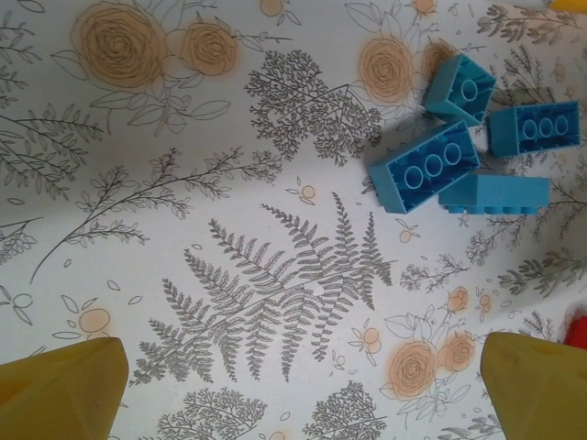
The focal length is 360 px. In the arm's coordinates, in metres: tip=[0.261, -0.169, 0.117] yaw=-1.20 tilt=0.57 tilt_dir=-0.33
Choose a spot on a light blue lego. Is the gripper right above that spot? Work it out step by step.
Light blue lego: at (423, 169)
Spot straight below the gripper: (227, 282)
Error right in the picture ≈ 0.110 m
Error up in the picture ≈ 0.060 m
Picture right, in the arm's axes = (cos(yaw), sin(yaw)) = (cos(-1.20), sin(-1.20)) = (0.362, -0.932)
Picture up, in the arm's axes = (-sin(yaw), cos(yaw)) = (0.932, 0.362)
Move = error right · picture right + error up · picture up = 0.110 · (0.362, -0.932) + 0.060 · (0.932, 0.362) = (0.096, -0.081) m
New position = tip + move = (0.261, -0.169) + (0.096, -0.081) = (0.357, -0.250) m
Length of the move = √(0.096² + (-0.081)²) = 0.126 m
Lined up (within 0.02 m)? 0.126 ≥ 0.02, so no
